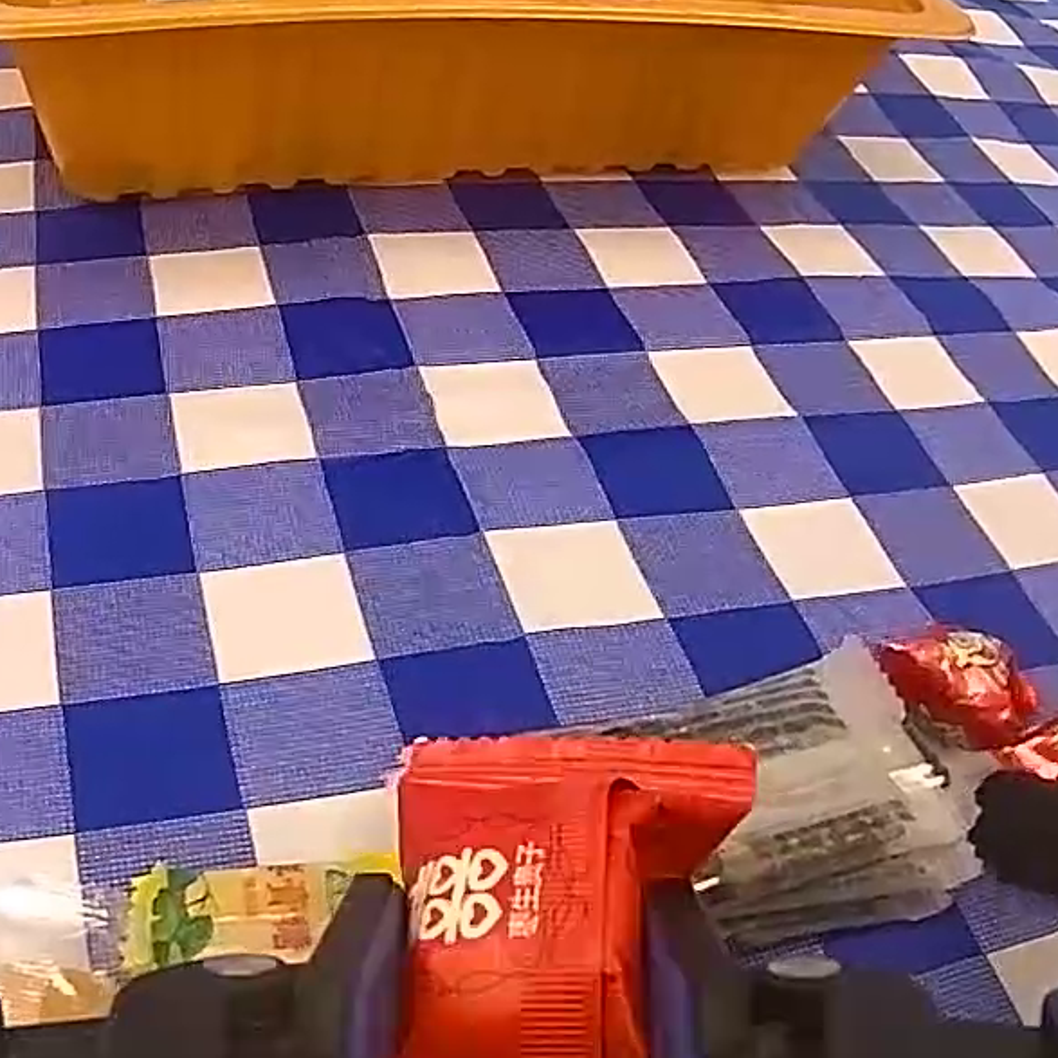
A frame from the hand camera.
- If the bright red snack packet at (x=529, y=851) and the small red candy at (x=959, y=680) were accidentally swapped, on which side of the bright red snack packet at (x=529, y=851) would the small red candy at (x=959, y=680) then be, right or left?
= left
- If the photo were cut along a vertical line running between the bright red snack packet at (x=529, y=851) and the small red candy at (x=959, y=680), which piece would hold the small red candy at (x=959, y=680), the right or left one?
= right
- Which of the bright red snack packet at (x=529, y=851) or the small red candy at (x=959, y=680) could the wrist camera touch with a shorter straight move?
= the bright red snack packet
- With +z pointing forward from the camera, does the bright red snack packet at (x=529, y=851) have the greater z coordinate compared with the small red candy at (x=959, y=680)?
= no
